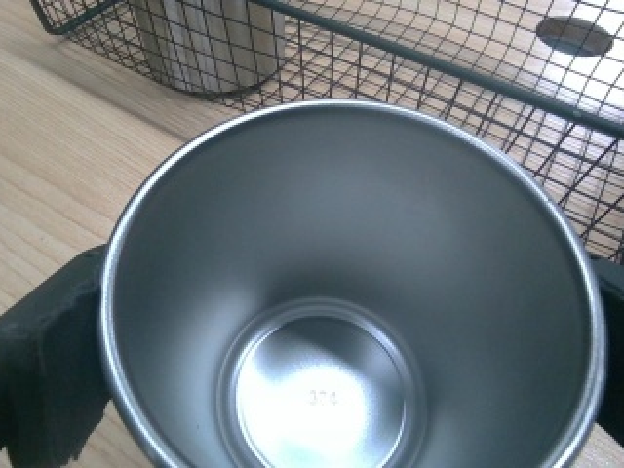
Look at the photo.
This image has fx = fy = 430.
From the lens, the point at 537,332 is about 7.8 centimetres away.
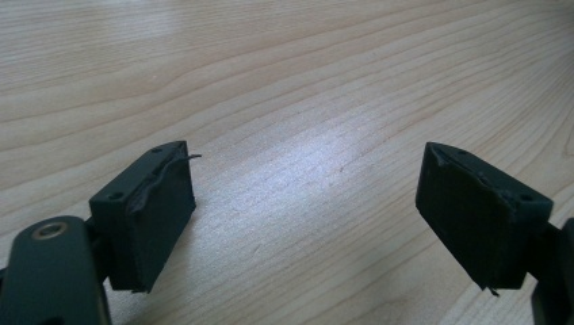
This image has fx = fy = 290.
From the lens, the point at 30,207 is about 9.7 centimetres away.
